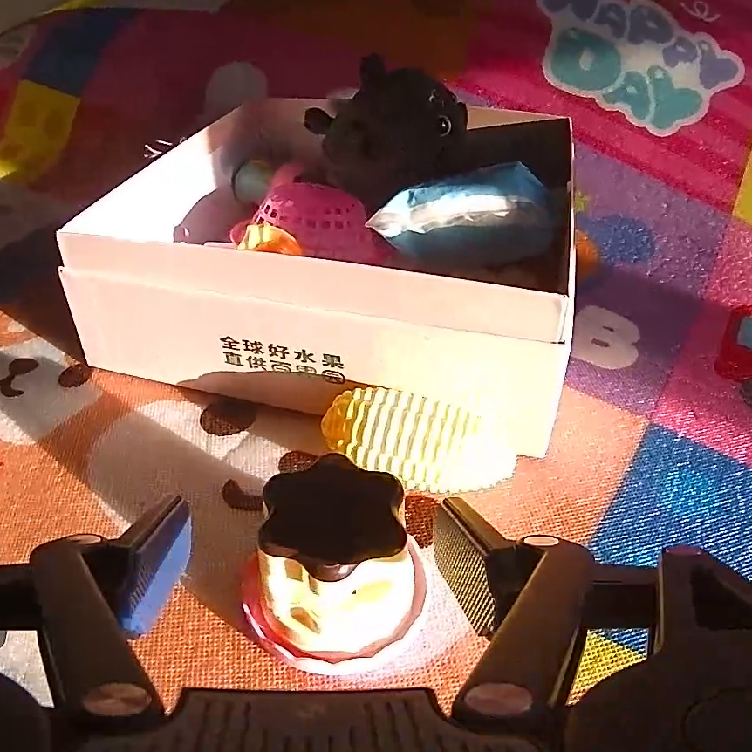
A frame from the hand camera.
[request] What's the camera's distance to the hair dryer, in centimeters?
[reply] No hair dryer in view
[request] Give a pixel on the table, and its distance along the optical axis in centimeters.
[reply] Not in the image
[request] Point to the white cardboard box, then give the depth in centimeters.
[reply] (298,324), 22.3 centimetres
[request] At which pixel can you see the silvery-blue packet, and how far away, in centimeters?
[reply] (463,211), 24.7 centimetres
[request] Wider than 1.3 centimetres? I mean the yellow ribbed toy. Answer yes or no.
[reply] Yes
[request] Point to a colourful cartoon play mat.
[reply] (734,464)
